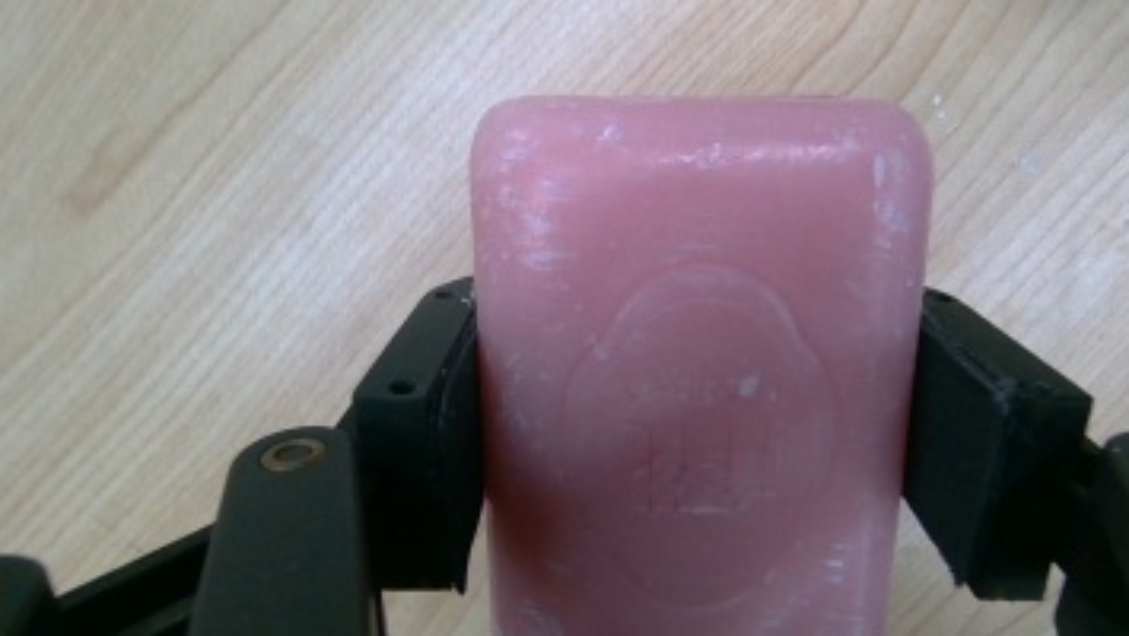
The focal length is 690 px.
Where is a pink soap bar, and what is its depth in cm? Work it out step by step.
Pixel: (701, 230)
Edges: (484, 397), (907, 397)
Apparent span = 907 − 484 = 423 px
True span ≈ 4.8 cm
Distance from the camera = focal length × true span ÷ apparent span = 690 × 4.8 ÷ 423 = 7.8 cm
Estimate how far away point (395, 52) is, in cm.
14.2
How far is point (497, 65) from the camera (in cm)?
14.4
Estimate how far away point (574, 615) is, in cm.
8.2
